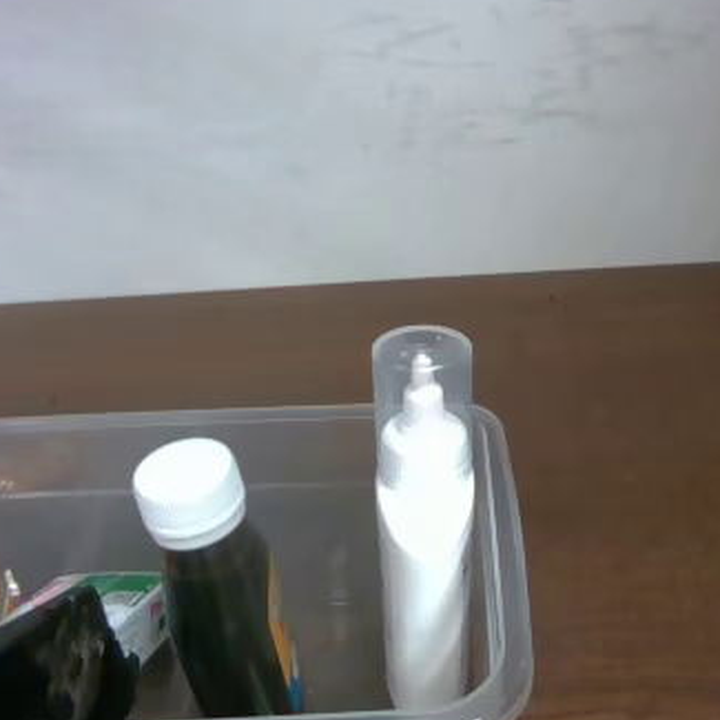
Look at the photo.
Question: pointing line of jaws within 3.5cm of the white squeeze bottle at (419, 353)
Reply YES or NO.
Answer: YES

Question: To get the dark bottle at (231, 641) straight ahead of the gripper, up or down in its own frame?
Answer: down

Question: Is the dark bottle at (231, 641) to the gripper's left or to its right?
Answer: left

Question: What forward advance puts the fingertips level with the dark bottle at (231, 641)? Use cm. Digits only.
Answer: 8.5

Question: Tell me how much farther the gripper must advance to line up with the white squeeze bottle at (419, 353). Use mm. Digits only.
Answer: 122

